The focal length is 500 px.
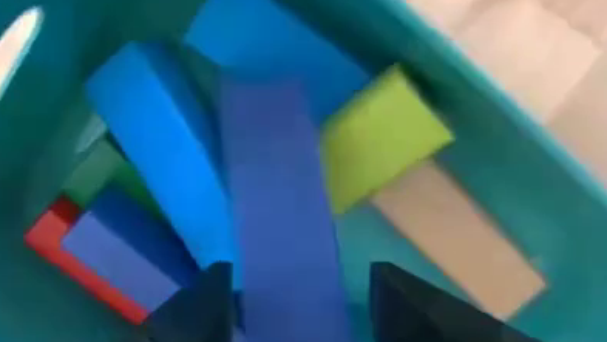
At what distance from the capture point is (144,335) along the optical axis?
6.7 cm

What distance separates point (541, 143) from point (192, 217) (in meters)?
0.09

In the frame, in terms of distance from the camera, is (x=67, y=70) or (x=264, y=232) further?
(x=67, y=70)

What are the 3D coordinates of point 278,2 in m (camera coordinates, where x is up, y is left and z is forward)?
(0.045, 0.007, 0.138)

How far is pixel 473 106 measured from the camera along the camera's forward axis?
137 mm

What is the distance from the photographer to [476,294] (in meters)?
0.20

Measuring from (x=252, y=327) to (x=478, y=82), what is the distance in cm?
7.6

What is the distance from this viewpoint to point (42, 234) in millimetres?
153

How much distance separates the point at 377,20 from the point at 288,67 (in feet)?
0.08

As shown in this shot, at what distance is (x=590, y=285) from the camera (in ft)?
0.59

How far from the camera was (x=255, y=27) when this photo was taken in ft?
0.43

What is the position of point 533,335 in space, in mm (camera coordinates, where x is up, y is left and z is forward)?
(-63, -87, 197)

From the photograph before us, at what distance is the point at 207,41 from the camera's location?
0.14 meters

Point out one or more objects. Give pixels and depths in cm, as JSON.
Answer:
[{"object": "tan bar", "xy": [465, 245], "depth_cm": 19.1}, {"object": "long purple bar", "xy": [284, 211], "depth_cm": 10.7}, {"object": "yellow-green block", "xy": [385, 136], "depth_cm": 13.4}]

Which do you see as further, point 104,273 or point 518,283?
point 518,283

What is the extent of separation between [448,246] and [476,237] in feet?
0.03

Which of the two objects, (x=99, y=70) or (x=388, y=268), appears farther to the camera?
(x=99, y=70)

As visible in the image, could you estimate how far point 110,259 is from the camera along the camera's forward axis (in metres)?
0.14
